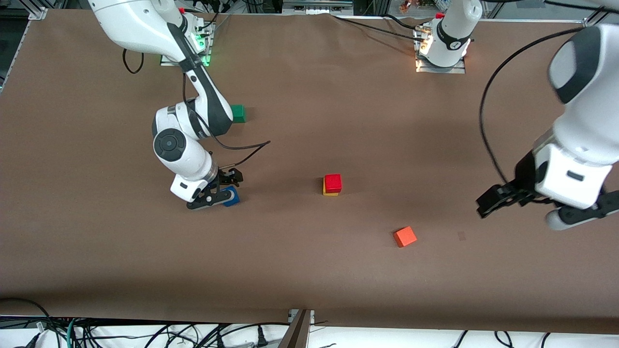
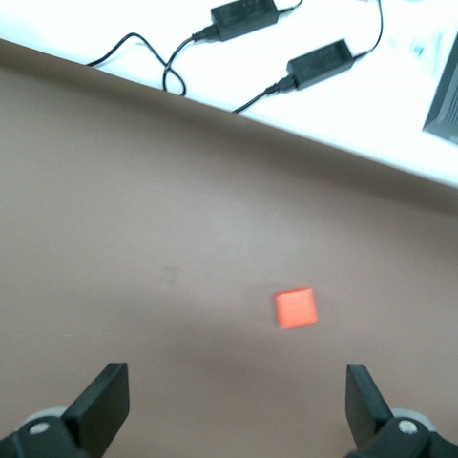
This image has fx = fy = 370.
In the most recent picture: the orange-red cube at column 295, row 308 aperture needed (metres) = 0.063
